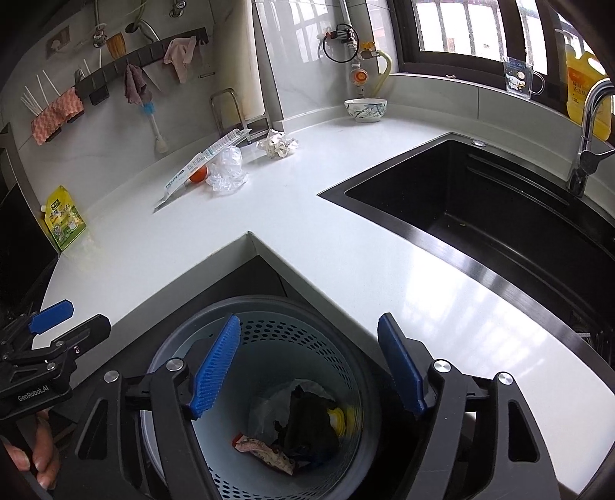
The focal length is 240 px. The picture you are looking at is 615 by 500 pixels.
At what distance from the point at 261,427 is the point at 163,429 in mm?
413

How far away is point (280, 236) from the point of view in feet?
0.783

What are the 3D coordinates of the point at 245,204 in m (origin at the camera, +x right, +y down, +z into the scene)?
(-0.085, -0.079, 0.305)

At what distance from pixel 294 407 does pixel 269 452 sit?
0.097 meters

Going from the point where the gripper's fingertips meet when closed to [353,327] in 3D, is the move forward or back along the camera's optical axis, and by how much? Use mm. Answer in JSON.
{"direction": "forward", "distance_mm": 34}

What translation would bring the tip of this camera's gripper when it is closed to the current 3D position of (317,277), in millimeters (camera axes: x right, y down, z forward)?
(6, -24, 62)

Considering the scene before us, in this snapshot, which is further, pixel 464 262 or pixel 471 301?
pixel 464 262

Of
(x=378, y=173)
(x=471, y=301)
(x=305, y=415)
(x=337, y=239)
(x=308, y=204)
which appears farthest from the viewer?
(x=305, y=415)

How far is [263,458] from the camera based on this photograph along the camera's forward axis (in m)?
0.291

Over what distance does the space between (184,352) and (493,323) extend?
1.090 feet

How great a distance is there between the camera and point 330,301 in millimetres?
174

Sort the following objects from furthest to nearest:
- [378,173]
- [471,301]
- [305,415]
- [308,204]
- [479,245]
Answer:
1. [479,245]
2. [305,415]
3. [378,173]
4. [308,204]
5. [471,301]

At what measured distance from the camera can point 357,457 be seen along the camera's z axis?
0.137 metres

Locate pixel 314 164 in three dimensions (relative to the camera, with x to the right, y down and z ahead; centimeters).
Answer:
(0.9, -15.8, 36.1)

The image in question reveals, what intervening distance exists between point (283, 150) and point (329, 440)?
53.5 centimetres

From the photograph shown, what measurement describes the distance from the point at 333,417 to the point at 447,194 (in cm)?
54.8

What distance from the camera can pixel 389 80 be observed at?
0.519 meters

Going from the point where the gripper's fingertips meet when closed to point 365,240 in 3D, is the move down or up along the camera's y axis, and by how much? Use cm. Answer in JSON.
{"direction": "up", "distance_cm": 5.7}

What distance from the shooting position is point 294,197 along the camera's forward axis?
0.293m

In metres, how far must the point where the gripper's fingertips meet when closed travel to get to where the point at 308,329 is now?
0.138

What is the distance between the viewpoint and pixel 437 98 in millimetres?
448

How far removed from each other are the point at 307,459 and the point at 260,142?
58.1 centimetres

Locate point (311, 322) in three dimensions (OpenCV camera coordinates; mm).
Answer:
(3, 63, 242)

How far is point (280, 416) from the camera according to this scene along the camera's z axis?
37.5cm

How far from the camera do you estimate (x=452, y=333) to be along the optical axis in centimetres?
13.3

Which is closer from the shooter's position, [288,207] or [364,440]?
[364,440]
